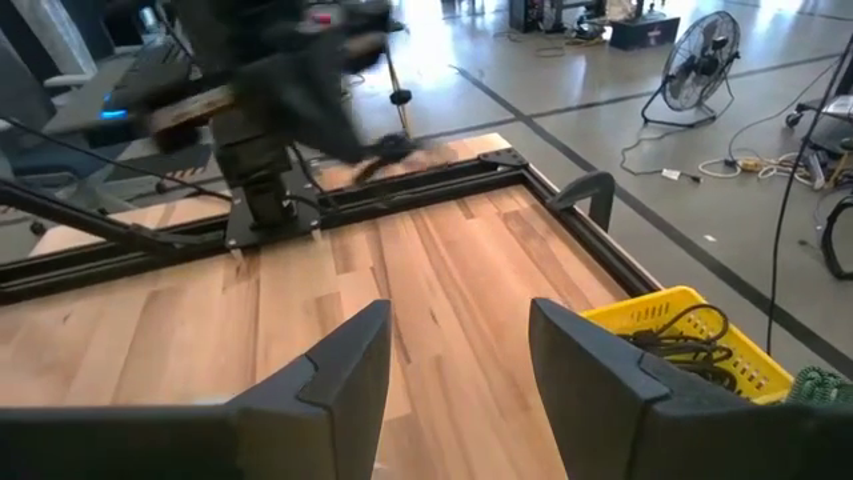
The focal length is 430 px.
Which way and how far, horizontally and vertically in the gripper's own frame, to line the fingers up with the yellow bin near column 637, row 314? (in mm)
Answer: right: 176, then down: 134
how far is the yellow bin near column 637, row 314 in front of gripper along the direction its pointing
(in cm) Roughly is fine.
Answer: 23
